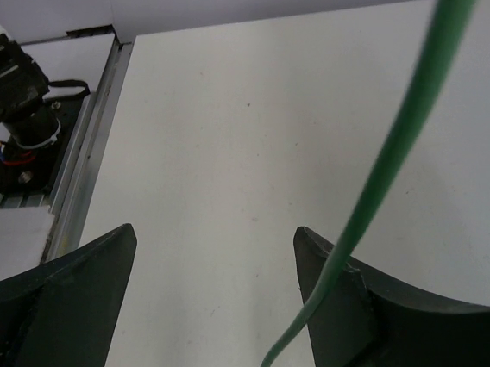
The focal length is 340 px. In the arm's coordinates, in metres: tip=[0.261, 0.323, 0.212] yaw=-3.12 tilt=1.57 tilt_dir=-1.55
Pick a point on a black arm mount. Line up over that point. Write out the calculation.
Black arm mount: at (16, 96)
Going straight down, the gripper lands at: (239, 351)
Offset right in the picture ≈ -0.258 m
Offset up in the picture ≈ 0.262 m
Picture right, in the arm's axes = (cos(yaw), sin(yaw)) = (cos(-3.12), sin(-3.12)) = (-1.000, -0.022)
Picture up, in the arm's axes = (-sin(yaw), cos(yaw)) = (0.022, -1.000)
Move = offset right × picture right + offset up × picture up = -0.258 × (-1.000, -0.022) + 0.262 × (0.022, -1.000) = (0.264, -0.256) m
Target = tip + move = (0.261, 0.323) + (0.264, -0.256) = (0.525, 0.067) m
Length of the move = √(0.264² + (-0.256)²) = 0.368 m
Lined up before the move (within 0.02 m)? 0.368 ≥ 0.02, so no
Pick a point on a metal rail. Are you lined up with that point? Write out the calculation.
Metal rail: at (90, 158)
Going straight down, the gripper lands at: (239, 351)
Offset right in the picture ≈ -0.214 m
Offset up in the picture ≈ 0.268 m
Picture right, in the arm's axes = (cos(yaw), sin(yaw)) = (cos(-3.12), sin(-3.12)) = (-1.000, -0.022)
Picture up, in the arm's axes = (-sin(yaw), cos(yaw)) = (0.022, -1.000)
Move = offset right × picture right + offset up × picture up = -0.214 × (-1.000, -0.022) + 0.268 × (0.022, -1.000) = (0.220, -0.263) m
Target = tip + move = (0.261, 0.323) + (0.220, -0.263) = (0.481, 0.060) m
Length of the move = √(0.220² + (-0.263)²) = 0.343 m
Lined up (within 0.02 m)? 0.343 ≥ 0.02, so no
